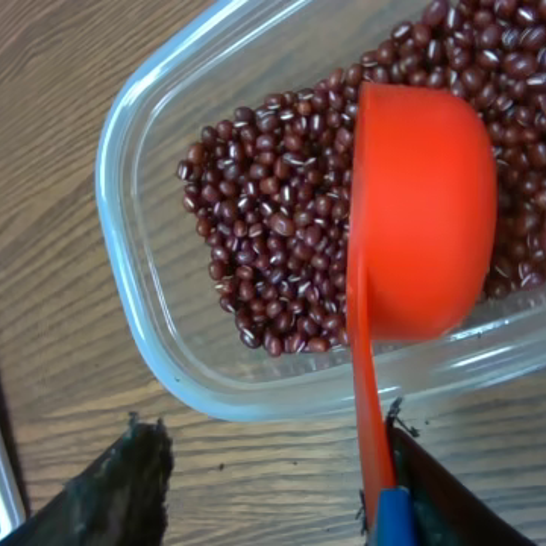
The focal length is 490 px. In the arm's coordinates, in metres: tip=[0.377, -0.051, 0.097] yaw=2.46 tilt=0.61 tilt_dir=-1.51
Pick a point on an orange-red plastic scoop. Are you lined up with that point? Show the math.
Orange-red plastic scoop: pixel (423, 176)
Spot straight below the gripper: (333, 409)
Offset right in the picture ≈ 0.023 m
Offset up in the picture ≈ 0.056 m
Picture right, in the arm's axes = (cos(yaw), sin(yaw)) = (cos(2.46), sin(2.46)) = (-0.777, 0.630)
Picture up, in the arm's axes = (-sin(yaw), cos(yaw)) = (-0.630, -0.777)
Move = offset right · picture right + offset up · picture up = 0.023 · (-0.777, 0.630) + 0.056 · (-0.630, -0.777) = (-0.053, -0.029) m
Goal = tip + move = (0.377, -0.051) + (-0.053, -0.029) = (0.324, -0.080) m
Length of the move = √((-0.053)² + (-0.029)²) = 0.060 m
Lined up (within 0.02 m)? 0.060 ≥ 0.02, so no
